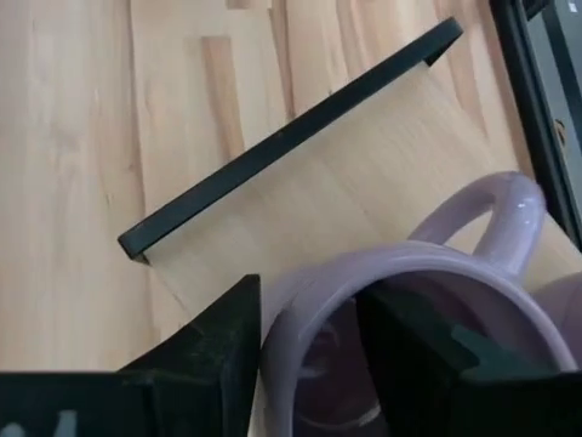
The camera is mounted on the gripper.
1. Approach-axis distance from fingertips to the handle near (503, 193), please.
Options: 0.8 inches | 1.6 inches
0.8 inches
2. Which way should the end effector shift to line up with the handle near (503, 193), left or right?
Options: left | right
right
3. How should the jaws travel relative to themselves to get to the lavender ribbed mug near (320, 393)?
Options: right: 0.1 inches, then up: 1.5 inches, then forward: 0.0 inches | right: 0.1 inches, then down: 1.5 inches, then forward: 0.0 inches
right: 0.1 inches, then down: 1.5 inches, then forward: 0.0 inches
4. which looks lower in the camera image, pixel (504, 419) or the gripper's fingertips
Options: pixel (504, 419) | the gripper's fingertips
pixel (504, 419)
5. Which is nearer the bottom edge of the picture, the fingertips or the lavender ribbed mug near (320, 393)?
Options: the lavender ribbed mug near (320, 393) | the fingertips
the lavender ribbed mug near (320, 393)
